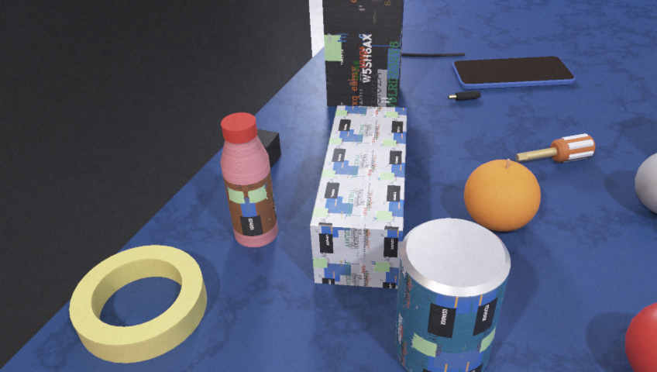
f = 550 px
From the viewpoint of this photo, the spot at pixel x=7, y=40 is 76 centimetres away.
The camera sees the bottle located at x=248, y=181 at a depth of 49 centimetres.
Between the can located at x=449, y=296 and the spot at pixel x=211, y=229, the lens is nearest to the can located at x=449, y=296.
